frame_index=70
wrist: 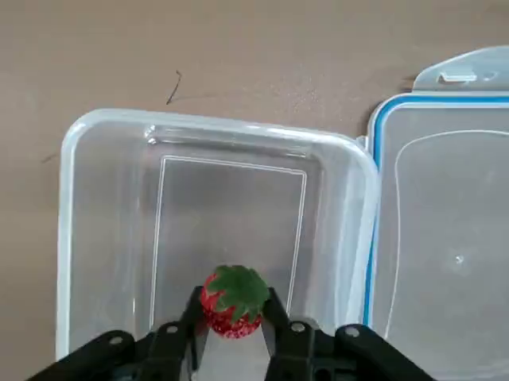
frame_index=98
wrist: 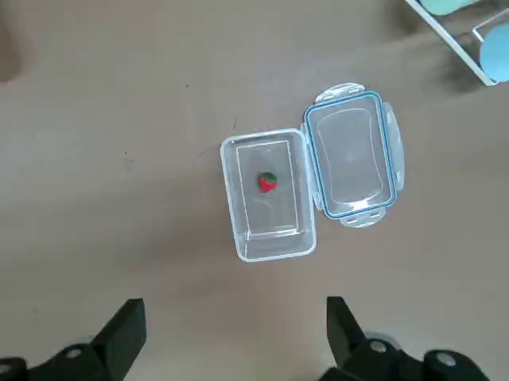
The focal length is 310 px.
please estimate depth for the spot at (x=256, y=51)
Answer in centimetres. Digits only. 49.8
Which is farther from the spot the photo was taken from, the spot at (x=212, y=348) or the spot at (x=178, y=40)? spot at (x=212, y=348)
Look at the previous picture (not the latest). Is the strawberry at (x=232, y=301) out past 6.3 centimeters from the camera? Yes
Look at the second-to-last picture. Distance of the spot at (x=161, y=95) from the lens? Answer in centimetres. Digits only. 18.3
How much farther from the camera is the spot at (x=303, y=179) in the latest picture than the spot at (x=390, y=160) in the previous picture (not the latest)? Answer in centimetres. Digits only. 35.5
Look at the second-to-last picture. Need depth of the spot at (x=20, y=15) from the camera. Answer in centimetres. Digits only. 18.0
